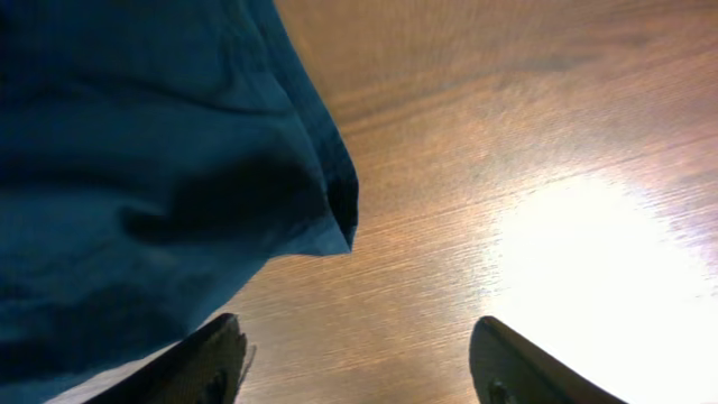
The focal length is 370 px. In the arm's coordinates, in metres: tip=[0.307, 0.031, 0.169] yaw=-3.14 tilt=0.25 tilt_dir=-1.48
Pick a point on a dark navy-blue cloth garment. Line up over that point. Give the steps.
Dark navy-blue cloth garment: pixel (177, 177)
Going straight down, the gripper lands at: (362, 206)
Gap right in the image ≈ -0.133 m
Gap up in the image ≈ 0.020 m
Image right, in the arm's axes = (cos(yaw), sin(yaw)) = (cos(-3.14), sin(-3.14)) = (-1.000, -0.002)
Image up, in the arm's axes = (-sin(yaw), cos(yaw)) = (0.002, -1.000)
Move = gap right * image right + gap up * image up = -0.133 * (-1.000, -0.002) + 0.020 * (0.002, -1.000) = (0.133, -0.020) m
Goal = tip + move = (0.307, 0.031) + (0.133, -0.020) = (0.440, 0.011) m
Distance to move = sqrt(0.133^2 + (-0.020)^2) = 0.134 m
Lined up to begin with (within 0.02 m)? 0.134 >= 0.02, so no
